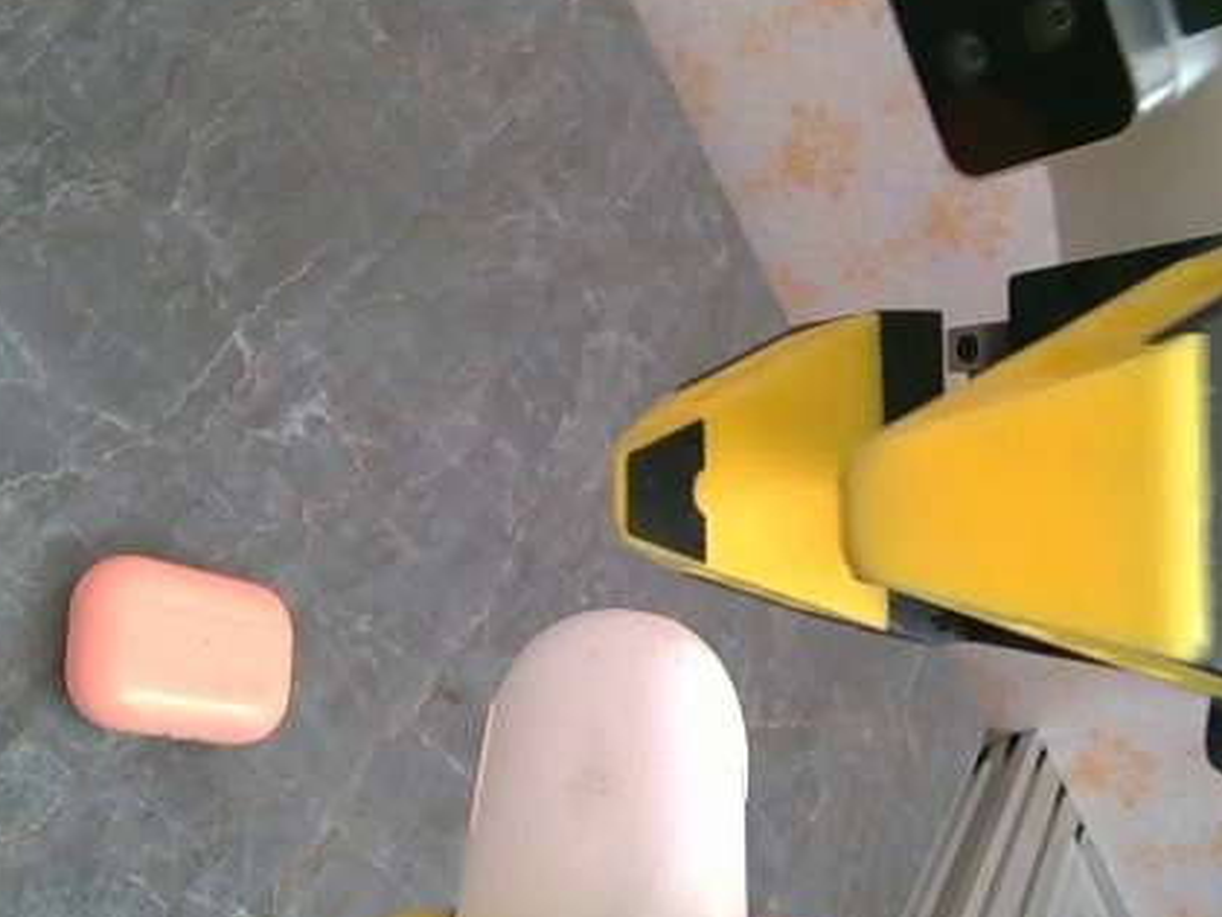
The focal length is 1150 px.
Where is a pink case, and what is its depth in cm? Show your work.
Position in the image: (181, 653)
Edges: (69, 636), (291, 665)
Span in the image = √((291 - 69)² + (665 - 636)²) = 224 px
Physical span ≈ 5.7 cm
Depth = focal length × physical span / span in the image = 1150 × 5.7 / 224 = 29.3 cm
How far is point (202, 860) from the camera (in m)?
0.298
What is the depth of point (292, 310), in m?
0.375
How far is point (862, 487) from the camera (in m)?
0.129
